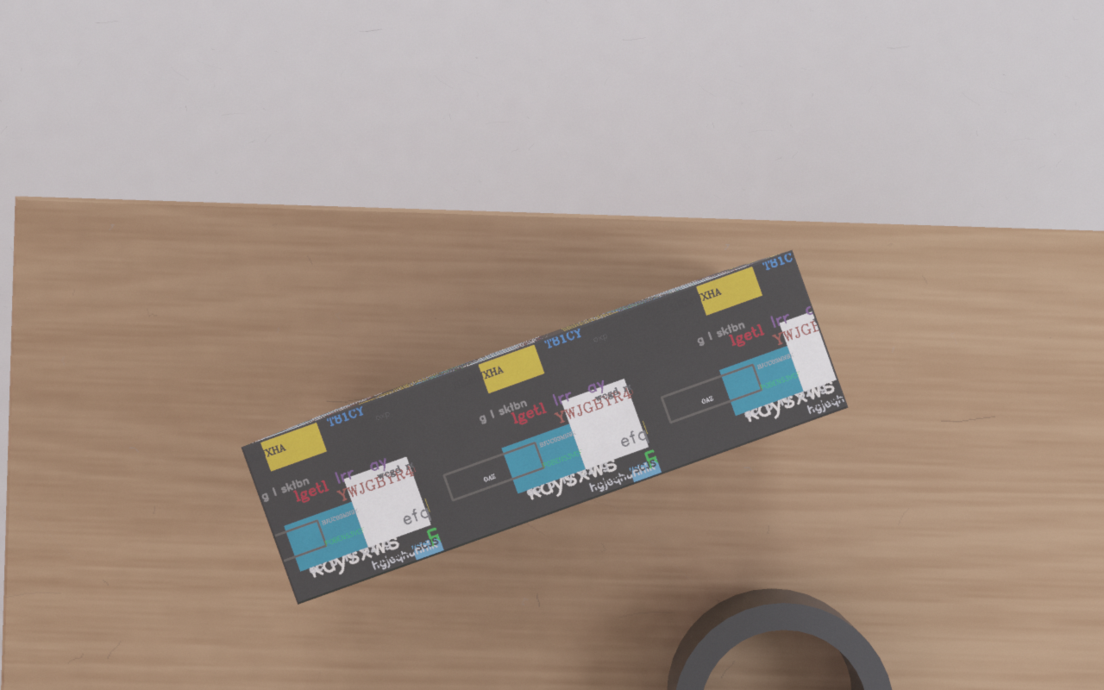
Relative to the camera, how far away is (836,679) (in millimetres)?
927

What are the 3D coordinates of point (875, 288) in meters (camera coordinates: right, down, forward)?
(0.154, -0.027, 0.925)

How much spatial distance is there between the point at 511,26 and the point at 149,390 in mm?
788

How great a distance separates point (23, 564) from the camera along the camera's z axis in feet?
3.04

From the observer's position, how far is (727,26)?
1640 mm

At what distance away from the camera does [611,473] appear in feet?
2.15

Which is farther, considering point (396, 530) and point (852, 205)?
point (852, 205)

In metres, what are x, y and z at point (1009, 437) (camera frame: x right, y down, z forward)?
(0.218, 0.044, 0.925)

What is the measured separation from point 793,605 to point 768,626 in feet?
0.05

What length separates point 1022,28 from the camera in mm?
1640

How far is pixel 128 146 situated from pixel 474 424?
3.477 feet

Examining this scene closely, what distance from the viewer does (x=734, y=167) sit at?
1642mm

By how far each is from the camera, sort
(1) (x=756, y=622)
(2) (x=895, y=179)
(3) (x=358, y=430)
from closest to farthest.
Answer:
1. (3) (x=358, y=430)
2. (1) (x=756, y=622)
3. (2) (x=895, y=179)

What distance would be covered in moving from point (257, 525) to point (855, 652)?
0.939ft

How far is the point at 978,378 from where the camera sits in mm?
925

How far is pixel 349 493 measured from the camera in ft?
2.15

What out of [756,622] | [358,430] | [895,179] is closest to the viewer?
[358,430]

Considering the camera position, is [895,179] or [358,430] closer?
[358,430]

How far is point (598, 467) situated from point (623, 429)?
16 millimetres

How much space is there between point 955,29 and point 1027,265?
2.493 feet

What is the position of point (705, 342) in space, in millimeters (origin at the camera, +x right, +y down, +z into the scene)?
(51, -1, 653)

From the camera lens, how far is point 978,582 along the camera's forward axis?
92.6cm
